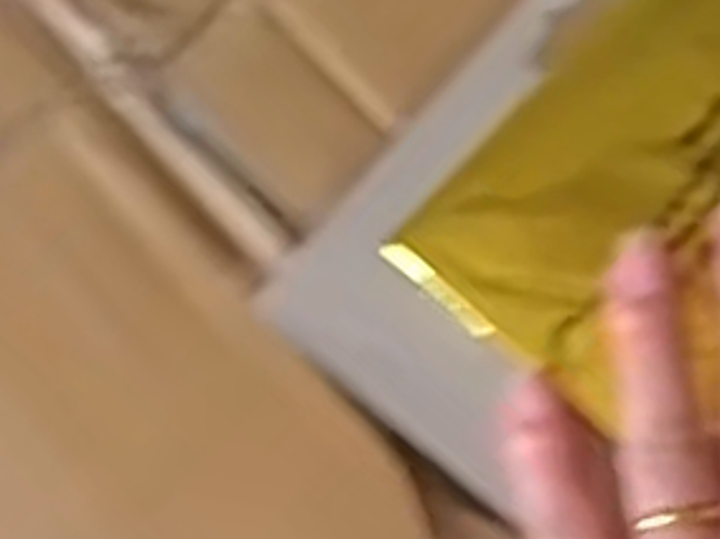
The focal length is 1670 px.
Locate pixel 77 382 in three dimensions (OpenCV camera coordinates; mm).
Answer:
(-61, 24, 370)

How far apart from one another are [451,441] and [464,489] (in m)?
0.01

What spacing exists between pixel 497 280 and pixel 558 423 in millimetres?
35

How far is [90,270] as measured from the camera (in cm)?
38.0

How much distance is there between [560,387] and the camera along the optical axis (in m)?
0.36

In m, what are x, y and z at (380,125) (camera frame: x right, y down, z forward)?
(0.005, -0.033, 0.385)

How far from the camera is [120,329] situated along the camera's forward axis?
0.37 metres

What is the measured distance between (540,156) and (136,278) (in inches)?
3.71

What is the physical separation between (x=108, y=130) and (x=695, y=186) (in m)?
0.14

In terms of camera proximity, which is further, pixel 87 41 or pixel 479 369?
pixel 87 41

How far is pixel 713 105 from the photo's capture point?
36.9cm

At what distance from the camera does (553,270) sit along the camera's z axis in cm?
36.1

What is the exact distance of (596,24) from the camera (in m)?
0.39

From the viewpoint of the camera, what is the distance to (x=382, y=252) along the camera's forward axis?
1.214 ft

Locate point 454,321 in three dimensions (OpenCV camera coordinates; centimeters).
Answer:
(2.1, 1.1, 36.4)

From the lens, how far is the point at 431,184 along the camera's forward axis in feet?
1.23

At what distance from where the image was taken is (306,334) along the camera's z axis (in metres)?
0.37

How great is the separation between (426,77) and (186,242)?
67 mm

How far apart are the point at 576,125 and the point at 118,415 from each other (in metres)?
0.12
